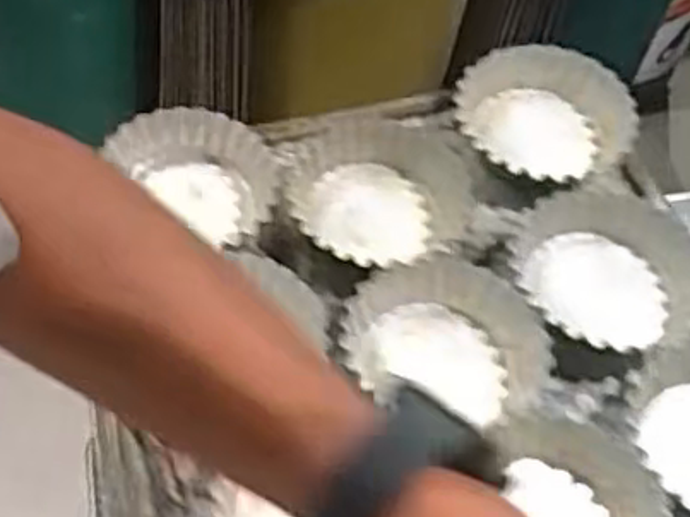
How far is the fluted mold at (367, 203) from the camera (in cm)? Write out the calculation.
Edge pixels: (283, 194), (474, 194)
Actual size: about 11.1 cm
Size in pixels = 474 - 283 = 191 px
Focal length: about 1030 px
Distance = focal length * actual size / size in pixels = 1030 * 11.1 / 191 = 59.9 cm
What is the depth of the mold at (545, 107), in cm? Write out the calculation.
Edge pixels: (454, 115), (638, 115)
Actual size: about 11.0 cm
Size in pixels = 638 - 454 = 184 px
Distance = focal length * actual size / size in pixels = 1030 * 11.0 / 184 = 61.6 cm
